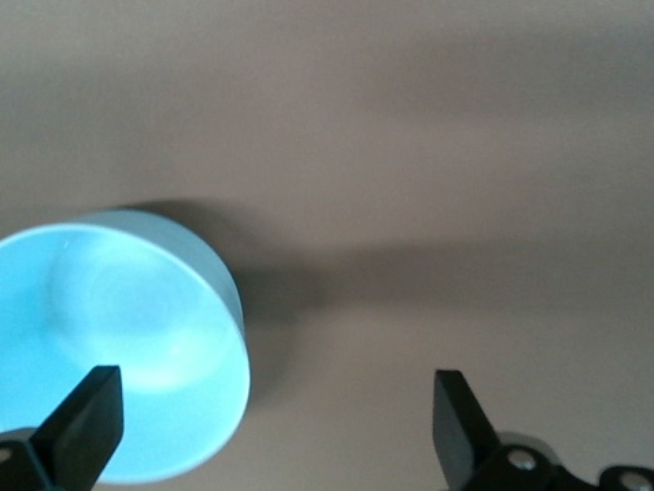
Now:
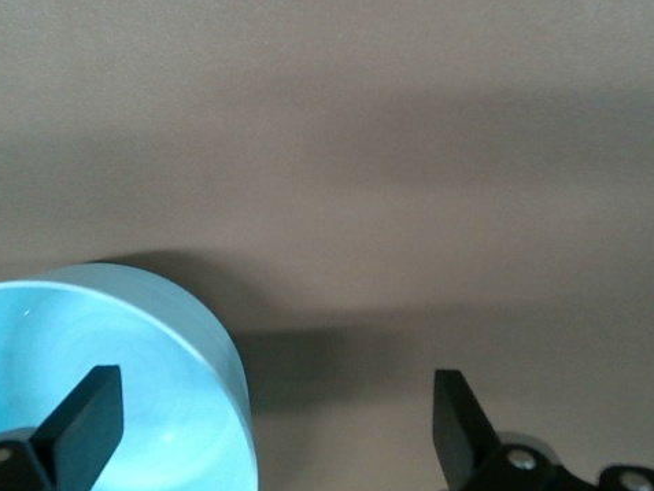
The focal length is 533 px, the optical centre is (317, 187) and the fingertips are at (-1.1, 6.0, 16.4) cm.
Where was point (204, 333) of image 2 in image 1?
[210, 268]
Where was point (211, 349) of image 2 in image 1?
[215, 281]
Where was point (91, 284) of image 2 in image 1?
[114, 225]
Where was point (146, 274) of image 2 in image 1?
[160, 219]
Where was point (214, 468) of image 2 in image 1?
[213, 374]
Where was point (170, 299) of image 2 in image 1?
[182, 239]
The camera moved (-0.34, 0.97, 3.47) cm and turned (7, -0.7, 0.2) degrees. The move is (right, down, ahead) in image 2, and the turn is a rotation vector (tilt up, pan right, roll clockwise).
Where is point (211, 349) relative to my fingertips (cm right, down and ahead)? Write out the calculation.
Match in image 1: (215, 281)
Lens distortion: small
With the camera's turn undone = (215, 281) rotated by (-7, 0.7, -0.2) degrees = (219, 350)
Parallax in x = 219 - 211 = 8 px, too small to triangulate
Depth ≈ 15.7 cm
Right of the camera = (x - centre x) · depth / focal length = (211 - 317) · 15.7 / 533 = -3.1 cm
Down from the camera = (y - centre y) · depth / focal length = (349 - 187) · 15.7 / 533 = 4.8 cm
From the fingertips = (right, down, depth) - fingertips = (-3.1, 4.8, 15.7) - (-1.1, 6.0, 16.4) = (-2.0, -1.2, -0.7) cm
Is that point where the fingertips would close? maybe
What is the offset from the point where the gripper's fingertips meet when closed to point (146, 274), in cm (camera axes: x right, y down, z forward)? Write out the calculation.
Match in image 1: (160, 219)
Lens distortion: small
With the camera's turn undone = (160, 219) rotated by (-7, 0.7, -0.2) degrees = (165, 285)
Parallax in x = 165 - 146 = 19 px
Pixels from centre = 165 - 317 = -152 px
Depth = (focal length · move right - pixels from centre · move ahead) / parallax = (533 · (-0.34) - (-152) · 3.47) / 19 = (-181.22 - (-527.44)) / 19 = 346.22 / 19 = 18.2 cm
Right of the camera = (x - centre x) · depth / focal length = (146 - 317) · 18.2 / 533 = -5.8 cm
Down from the camera = (y - centre y) · depth / focal length = (274 - 187) · 18.2 / 533 = 3.0 cm
From the fingertips = (right, down, depth) - fingertips = (-5.8, 3.0, 18.2) - (-1.1, 6.0, 16.4) = (-4.7, -3.0, 1.8) cm
Is that point where the fingertips would close? no
